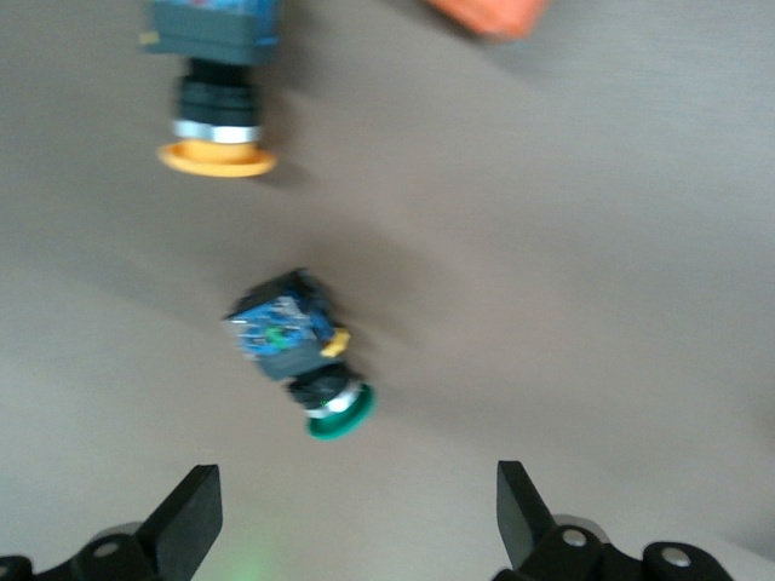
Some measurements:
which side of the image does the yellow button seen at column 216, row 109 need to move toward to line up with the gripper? right
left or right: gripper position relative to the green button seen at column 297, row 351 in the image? right
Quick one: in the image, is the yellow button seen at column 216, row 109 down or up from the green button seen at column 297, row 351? up
